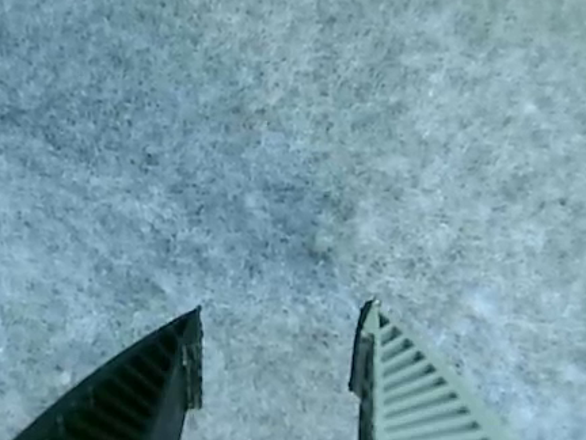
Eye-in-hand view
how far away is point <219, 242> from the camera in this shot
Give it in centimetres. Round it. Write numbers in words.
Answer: thirteen centimetres
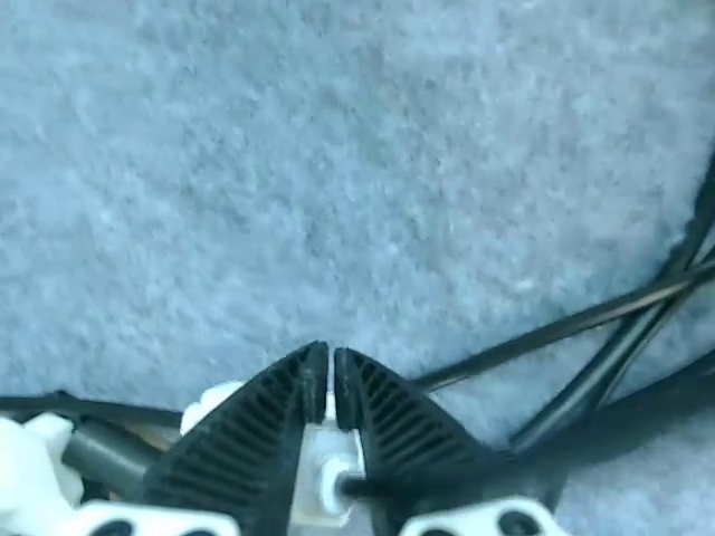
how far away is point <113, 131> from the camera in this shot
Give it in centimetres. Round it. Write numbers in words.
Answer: fifteen centimetres
